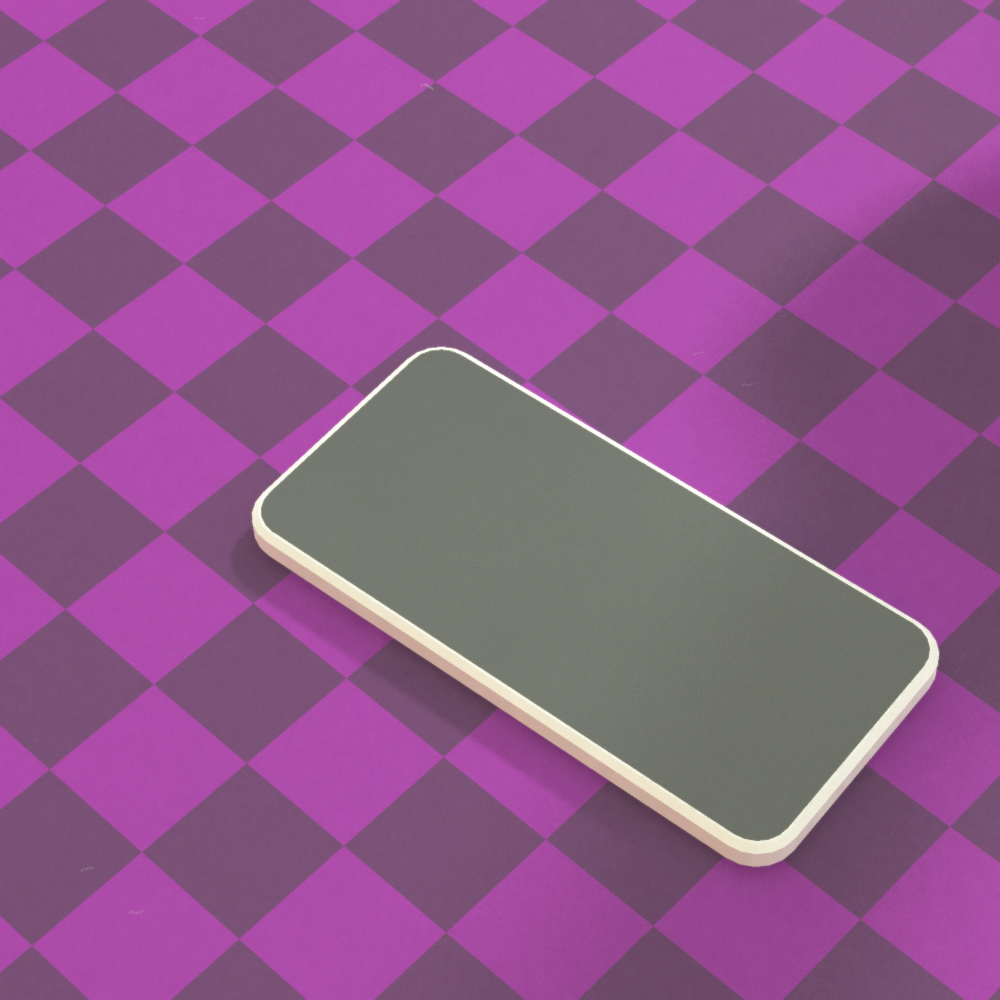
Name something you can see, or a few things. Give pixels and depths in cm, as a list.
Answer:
- phone (600, 602): 54.2 cm

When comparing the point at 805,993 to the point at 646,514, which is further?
the point at 646,514

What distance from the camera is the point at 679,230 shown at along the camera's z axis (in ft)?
2.04

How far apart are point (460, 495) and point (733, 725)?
0.272ft

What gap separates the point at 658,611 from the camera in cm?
54.1

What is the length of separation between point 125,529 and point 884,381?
0.579ft

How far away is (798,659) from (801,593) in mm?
17

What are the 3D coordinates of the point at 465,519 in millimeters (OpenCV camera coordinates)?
(-8, 4, 557)

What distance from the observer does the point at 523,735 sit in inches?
20.94

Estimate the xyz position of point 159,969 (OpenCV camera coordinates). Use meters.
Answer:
(-0.067, 0.092, 0.500)

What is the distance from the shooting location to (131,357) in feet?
1.97

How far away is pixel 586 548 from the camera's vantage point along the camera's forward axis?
0.55m

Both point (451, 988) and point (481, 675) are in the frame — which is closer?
point (451, 988)

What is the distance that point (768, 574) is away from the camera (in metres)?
0.55

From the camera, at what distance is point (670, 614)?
1.772ft

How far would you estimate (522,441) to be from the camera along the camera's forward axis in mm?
570

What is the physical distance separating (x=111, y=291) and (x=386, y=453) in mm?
90

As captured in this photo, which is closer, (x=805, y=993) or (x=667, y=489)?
(x=805, y=993)
